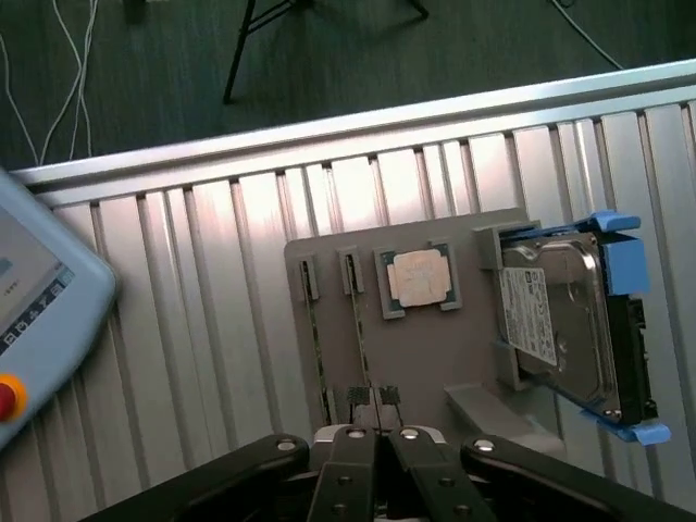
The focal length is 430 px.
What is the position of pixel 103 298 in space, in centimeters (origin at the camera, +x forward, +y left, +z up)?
(33.0, 18.8, -2.5)

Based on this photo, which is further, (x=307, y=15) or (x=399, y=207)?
(x=307, y=15)

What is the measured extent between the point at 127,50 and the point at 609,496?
1.45 metres

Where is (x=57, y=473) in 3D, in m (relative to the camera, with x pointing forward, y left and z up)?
(0.359, 0.246, -0.176)

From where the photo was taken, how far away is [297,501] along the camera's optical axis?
0.10 meters

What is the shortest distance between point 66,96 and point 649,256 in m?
1.41

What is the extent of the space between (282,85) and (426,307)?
1.01 metres

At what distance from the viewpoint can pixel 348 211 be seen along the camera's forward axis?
36.5 centimetres

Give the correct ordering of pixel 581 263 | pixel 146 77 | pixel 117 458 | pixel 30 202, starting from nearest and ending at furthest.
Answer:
pixel 581 263
pixel 30 202
pixel 117 458
pixel 146 77

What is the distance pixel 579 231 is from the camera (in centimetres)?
23.7

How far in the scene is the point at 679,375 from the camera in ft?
1.22

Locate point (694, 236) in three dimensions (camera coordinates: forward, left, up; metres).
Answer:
(0.372, -0.306, 0.026)

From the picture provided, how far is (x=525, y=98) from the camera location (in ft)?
1.21

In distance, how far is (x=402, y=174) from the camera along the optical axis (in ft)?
1.20

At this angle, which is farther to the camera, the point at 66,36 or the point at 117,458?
the point at 66,36

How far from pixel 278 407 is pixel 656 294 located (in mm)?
343

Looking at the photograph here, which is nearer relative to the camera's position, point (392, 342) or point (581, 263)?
point (581, 263)

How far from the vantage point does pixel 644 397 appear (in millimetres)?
214

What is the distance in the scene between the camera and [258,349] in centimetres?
36.2

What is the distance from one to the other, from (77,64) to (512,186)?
1.32 m

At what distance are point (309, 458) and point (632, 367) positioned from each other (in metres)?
0.19

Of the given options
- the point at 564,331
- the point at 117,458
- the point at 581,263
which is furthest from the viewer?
the point at 117,458

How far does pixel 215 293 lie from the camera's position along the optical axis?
0.36 m
